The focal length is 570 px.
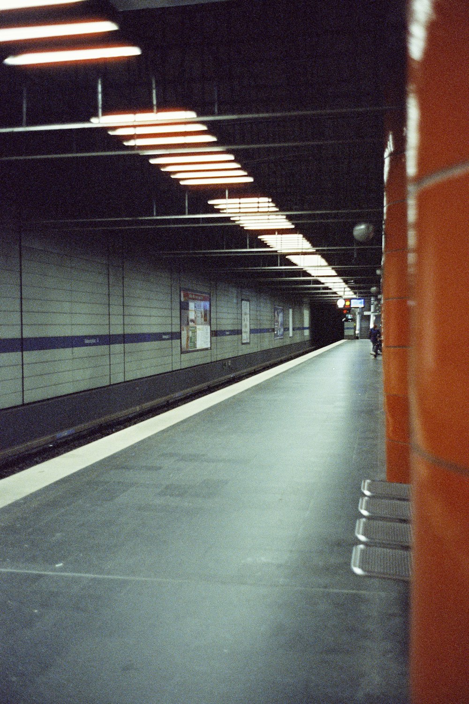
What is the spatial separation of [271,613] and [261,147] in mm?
4743

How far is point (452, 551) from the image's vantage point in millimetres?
1165

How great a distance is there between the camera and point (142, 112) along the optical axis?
6.55 metres

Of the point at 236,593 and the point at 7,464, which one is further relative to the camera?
the point at 7,464

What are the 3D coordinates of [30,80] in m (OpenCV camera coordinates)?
(-2.15, -2.86, 6.00)

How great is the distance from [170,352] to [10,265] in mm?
7672

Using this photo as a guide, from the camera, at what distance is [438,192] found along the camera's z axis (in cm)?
114

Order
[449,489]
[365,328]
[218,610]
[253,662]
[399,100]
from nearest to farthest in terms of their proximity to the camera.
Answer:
[449,489], [253,662], [218,610], [399,100], [365,328]

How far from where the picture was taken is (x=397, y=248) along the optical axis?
4891 mm

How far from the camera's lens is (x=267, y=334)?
30.5 meters

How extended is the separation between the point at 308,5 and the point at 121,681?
540 cm

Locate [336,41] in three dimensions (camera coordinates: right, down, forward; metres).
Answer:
(1.04, -3.15, 5.77)

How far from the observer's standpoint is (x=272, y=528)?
3.98 metres

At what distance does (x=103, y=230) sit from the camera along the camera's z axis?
40.2ft

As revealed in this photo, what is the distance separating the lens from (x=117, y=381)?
13.0m

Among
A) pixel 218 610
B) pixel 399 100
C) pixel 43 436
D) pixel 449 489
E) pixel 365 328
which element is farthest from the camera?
pixel 365 328

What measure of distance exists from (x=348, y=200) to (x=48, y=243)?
19.0 feet

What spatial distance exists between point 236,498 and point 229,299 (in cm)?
1828

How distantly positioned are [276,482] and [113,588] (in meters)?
2.31

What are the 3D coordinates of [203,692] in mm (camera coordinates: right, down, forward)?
(-122, 1334, 2230)

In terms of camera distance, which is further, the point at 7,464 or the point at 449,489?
the point at 7,464

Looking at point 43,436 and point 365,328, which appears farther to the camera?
point 365,328

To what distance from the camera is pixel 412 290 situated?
1.26 metres
